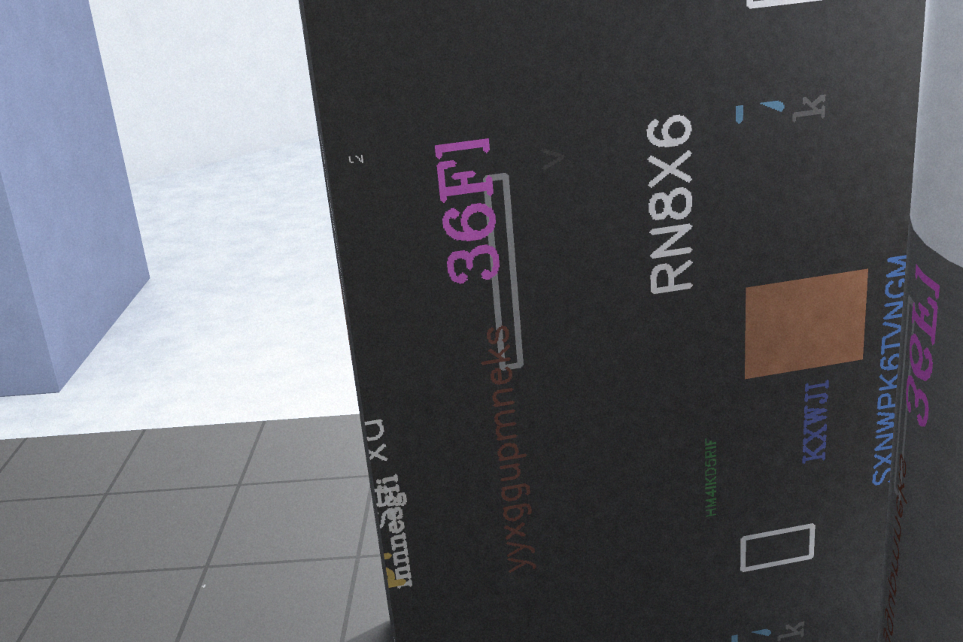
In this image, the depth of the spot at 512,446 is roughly 0.26 m.
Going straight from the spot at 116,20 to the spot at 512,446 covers 3.31 m.
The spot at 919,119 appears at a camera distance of 0.18 m.
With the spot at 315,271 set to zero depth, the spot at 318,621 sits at -2.17 m.
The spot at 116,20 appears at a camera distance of 3.25 m.
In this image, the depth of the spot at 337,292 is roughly 2.39 m.
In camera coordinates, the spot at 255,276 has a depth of 2.53 m.
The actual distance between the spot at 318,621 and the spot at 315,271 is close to 2.21 m.
